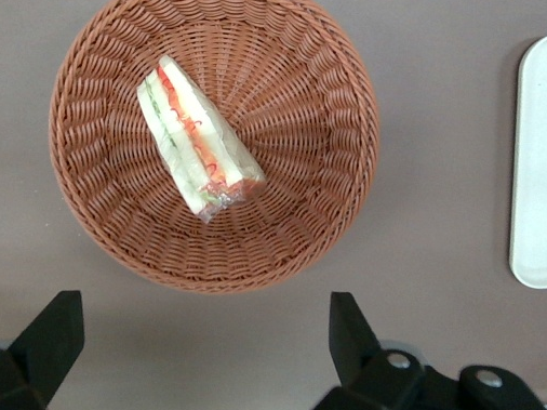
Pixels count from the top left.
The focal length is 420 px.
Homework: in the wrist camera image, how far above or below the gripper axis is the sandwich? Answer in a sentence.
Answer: The up/down move of the end effector in its own frame that lines it up with the sandwich is 1.6in up.
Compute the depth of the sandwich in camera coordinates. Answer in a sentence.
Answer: From where the picture was taken, the sandwich is about 12.6in away.
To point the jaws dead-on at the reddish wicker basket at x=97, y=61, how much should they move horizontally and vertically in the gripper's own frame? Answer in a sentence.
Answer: Lining up the fingers on the reddish wicker basket means moving them 4.5in to the left and 4.2in up.
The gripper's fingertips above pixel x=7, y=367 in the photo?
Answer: Yes.
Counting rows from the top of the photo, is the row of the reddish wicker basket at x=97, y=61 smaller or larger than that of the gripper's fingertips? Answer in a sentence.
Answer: The row number is smaller for the reddish wicker basket at x=97, y=61.
